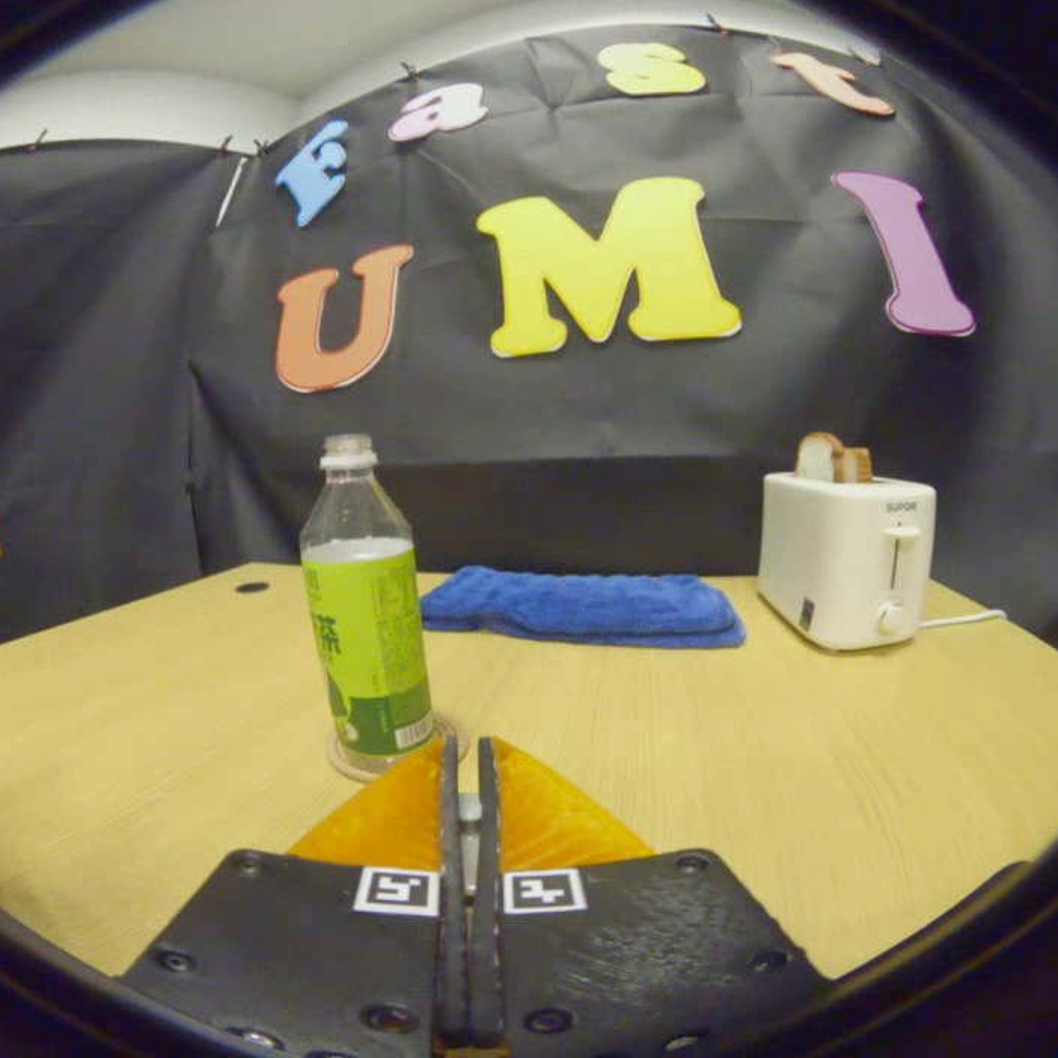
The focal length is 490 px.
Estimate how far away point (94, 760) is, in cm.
22.4
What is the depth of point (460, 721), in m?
0.313
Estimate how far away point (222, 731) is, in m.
0.289
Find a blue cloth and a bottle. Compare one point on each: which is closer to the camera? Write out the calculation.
Blue cloth: pixel (639, 611), depth ≈ 45.1 cm
Bottle: pixel (357, 540), depth ≈ 22.4 cm
Compare the depths: 22.4 < 45.1
Answer: bottle
